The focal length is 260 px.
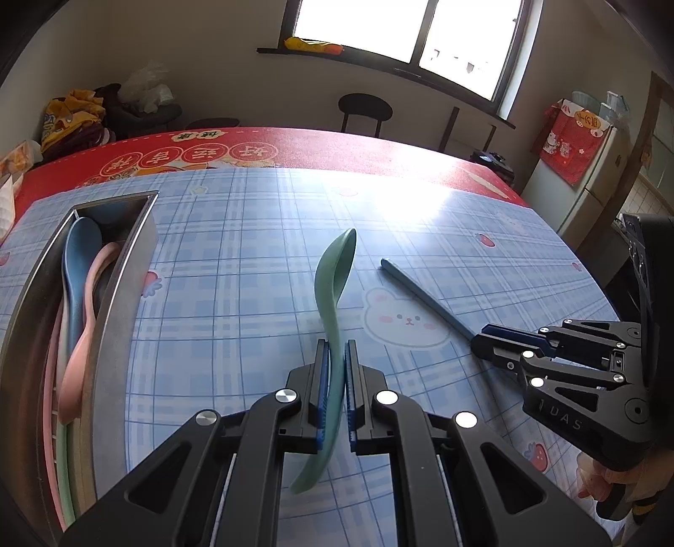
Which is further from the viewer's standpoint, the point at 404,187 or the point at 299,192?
the point at 404,187

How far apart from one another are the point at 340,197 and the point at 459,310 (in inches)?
6.54

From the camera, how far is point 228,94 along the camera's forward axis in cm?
81.8

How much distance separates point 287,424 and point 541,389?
11.3cm

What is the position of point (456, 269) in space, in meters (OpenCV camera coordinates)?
(0.113, -0.009, 0.222)

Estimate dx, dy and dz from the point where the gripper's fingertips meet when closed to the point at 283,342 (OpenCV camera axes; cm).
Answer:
(-2.9, 0.1, 1.2)

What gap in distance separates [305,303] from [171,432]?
112mm

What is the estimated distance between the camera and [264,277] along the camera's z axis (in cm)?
17.3

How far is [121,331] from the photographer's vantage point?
104 millimetres

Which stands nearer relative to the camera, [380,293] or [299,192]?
[380,293]

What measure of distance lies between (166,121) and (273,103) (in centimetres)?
46.7

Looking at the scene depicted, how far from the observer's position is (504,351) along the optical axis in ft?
0.44

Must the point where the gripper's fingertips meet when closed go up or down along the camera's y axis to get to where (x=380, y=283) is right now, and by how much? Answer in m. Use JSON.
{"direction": "up", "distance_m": 0.032}

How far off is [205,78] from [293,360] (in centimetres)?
118.2

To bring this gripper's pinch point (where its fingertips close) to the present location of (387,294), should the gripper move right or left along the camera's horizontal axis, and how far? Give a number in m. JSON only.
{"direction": "right", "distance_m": 0.038}

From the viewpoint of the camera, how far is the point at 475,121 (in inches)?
44.92

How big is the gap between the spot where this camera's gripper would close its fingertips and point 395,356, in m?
0.04

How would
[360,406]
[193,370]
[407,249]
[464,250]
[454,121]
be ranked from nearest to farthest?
1. [360,406]
2. [193,370]
3. [407,249]
4. [464,250]
5. [454,121]

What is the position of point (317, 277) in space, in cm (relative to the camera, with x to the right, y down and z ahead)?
(-0.9, -0.1, 13.1)

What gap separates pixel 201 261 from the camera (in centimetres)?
17.0

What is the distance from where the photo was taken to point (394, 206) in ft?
0.91

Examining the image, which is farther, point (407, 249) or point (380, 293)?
point (407, 249)

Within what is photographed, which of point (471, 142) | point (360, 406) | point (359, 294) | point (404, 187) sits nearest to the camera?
point (360, 406)

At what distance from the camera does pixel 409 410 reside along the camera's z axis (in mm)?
70

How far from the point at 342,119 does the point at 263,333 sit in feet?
3.89

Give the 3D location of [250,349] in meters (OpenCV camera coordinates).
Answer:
(-0.047, 0.039, 0.135)

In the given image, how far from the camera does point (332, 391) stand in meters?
0.10
